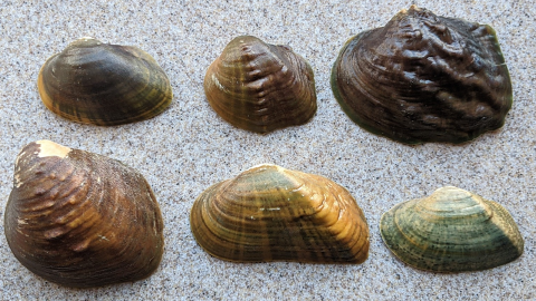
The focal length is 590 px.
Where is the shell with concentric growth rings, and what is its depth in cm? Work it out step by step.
Pixel: (279, 219)
Edges: (192, 212), (366, 225)
Apparent span = sqrt((366 - 192)^2 + (225 - 212)^2) = 174 px
Real span: about 7.4 cm
Depth = focal length * real span / apparent span = 590 * 7.4 / 174 = 25.1 cm
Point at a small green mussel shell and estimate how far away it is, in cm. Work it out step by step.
Pixel: (451, 232)
Edges: (380, 227), (522, 238)
Apparent span = sqrt((522 - 380)^2 + (238 - 227)^2) = 142 px
Real span: about 6.2 cm
Depth = focal length * real span / apparent span = 590 * 6.2 / 142 = 25.8 cm
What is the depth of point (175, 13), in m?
0.30
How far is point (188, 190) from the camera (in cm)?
27.7
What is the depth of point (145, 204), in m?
0.26
